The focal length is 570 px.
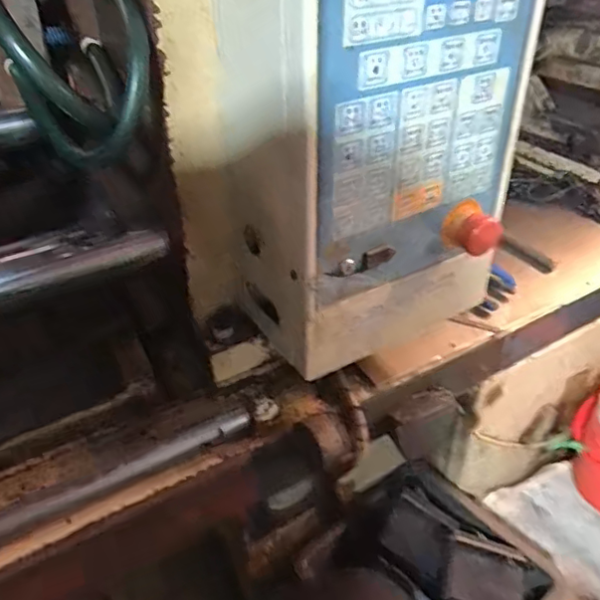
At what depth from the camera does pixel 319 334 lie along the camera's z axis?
1.664 ft

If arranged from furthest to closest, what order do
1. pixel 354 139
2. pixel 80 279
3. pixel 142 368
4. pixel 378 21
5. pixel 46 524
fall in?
pixel 142 368, pixel 80 279, pixel 46 524, pixel 354 139, pixel 378 21

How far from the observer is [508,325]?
2.430ft

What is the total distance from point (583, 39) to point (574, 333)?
626mm

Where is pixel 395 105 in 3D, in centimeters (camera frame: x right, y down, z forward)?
(7.3, -14.8, 42.3)

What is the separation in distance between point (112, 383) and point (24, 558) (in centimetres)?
18.2

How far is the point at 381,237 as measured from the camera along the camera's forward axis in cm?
49.0

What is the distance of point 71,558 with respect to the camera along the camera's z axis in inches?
20.62

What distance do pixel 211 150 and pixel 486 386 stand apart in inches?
19.53

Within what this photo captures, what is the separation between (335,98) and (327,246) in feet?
0.40

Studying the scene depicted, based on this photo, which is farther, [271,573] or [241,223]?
[271,573]

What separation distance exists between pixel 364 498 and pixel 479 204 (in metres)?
0.52

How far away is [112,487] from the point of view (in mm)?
531

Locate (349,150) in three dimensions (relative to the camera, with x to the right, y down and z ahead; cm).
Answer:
(3.7, -11.3, 42.2)

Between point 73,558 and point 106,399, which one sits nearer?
point 73,558

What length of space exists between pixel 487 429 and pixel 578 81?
0.80 meters

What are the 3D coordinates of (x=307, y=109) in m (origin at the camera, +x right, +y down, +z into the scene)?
(0.006, -0.134, 0.389)

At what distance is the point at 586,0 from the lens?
96.7cm

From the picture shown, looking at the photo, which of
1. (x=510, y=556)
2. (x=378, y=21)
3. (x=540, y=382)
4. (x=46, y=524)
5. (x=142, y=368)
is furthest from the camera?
(x=540, y=382)

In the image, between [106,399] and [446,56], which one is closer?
[446,56]

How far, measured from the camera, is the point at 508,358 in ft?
2.60

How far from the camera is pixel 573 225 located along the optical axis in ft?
3.00

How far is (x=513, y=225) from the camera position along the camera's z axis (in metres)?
0.88
